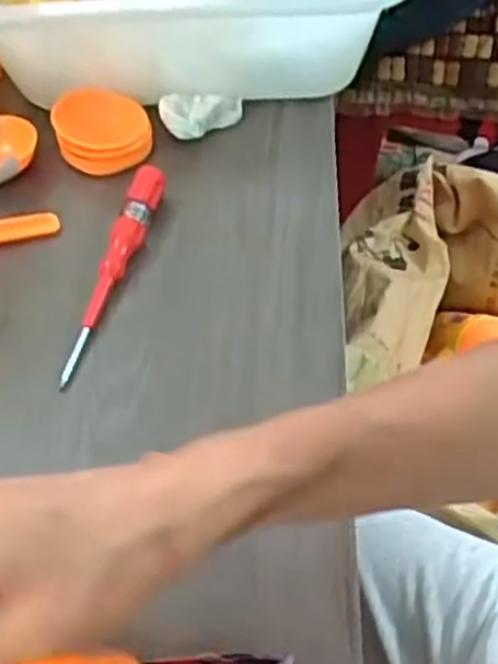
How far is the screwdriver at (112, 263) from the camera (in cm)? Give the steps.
Edge pixels: (155, 166), (65, 389)
Actual span across the line of sight ≈ 13.7 cm
Apparent span = √((155 - 65)² + (389 - 166)²) = 240 px
Focal length ≈ 840 px
Depth = focal length · actual span / apparent span = 840 · 13.7 / 240 = 48.0 cm
